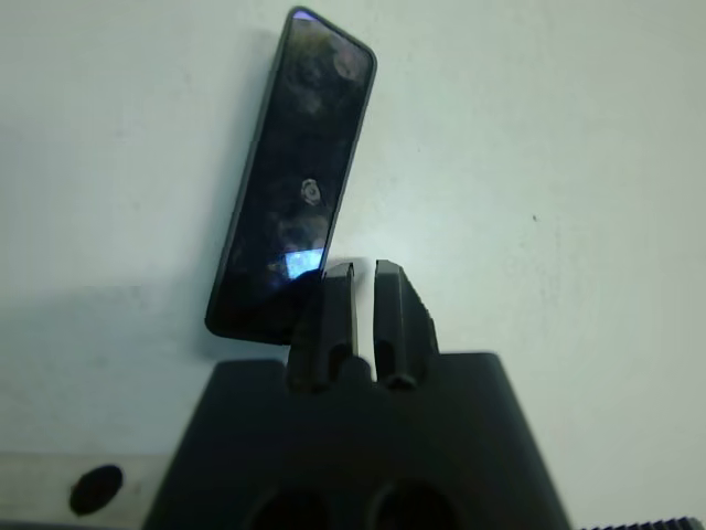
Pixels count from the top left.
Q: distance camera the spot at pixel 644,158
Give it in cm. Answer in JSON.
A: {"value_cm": 19.2}
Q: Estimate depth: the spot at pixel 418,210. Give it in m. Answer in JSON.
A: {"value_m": 0.125}
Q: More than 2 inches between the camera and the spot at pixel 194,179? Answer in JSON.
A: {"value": true}
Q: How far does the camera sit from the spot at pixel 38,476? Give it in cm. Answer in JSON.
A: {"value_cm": 8.2}
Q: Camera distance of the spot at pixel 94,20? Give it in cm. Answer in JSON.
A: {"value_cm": 7.7}
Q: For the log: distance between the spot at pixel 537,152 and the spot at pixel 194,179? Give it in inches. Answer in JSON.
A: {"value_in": 5.7}
